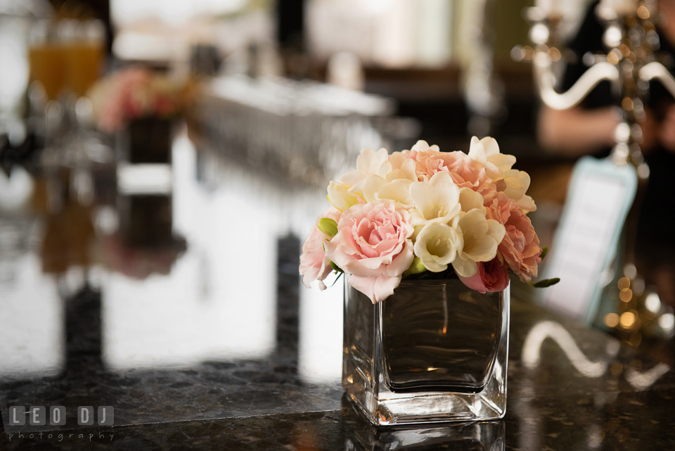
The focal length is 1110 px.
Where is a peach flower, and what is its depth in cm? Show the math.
Position in the image: (373, 247)
Edge pixels: (373, 302), (375, 201)
Apparent size = √((375 - 373)² + (302 - 201)²) = 101 px
True size ≈ 6.0 cm
Distance from the camera = focal length × true size / apparent size = 1110 × 6.0 / 101 = 65.9 cm
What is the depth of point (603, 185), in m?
1.092
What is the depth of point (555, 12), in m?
1.101
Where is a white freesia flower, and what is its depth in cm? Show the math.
Position in the image: (503, 171)
Edge pixels: (473, 136), (534, 210)
Apparent size = √((534 - 473)² + (210 - 136)²) = 96 px
True size ≈ 6.0 cm
Distance from the camera = focal length × true size / apparent size = 1110 × 6.0 / 96 = 69.4 cm
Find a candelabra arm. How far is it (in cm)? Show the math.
Position in the image: (577, 87)
Edge pixels: (538, 84), (671, 77)
Apparent size = √((671 - 538)² + (84 - 77)²) = 133 px
True size ≈ 13.5 cm
Distance from the camera = focal length × true size / apparent size = 1110 × 13.5 / 133 = 112.7 cm
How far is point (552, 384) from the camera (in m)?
0.813
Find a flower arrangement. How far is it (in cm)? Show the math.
Position in the image: (426, 221)
Edge pixels: (308, 236), (536, 208)
Apparent size = √((536 - 308)² + (236 - 208)²) = 230 px
True size ≈ 13.8 cm
Distance from the camera = focal length × true size / apparent size = 1110 × 13.8 / 230 = 66.6 cm
